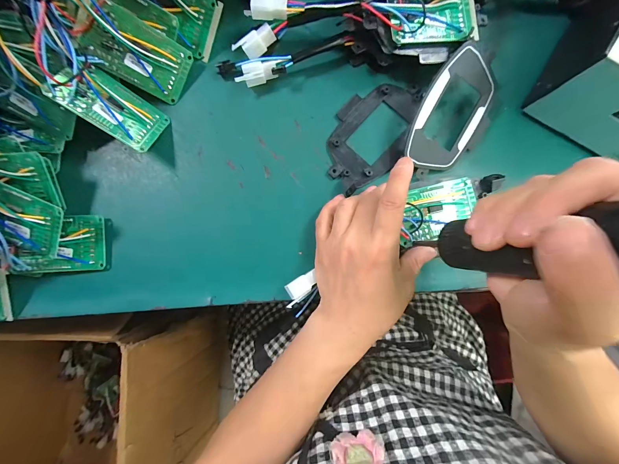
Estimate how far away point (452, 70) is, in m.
0.237
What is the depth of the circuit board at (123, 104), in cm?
22.8
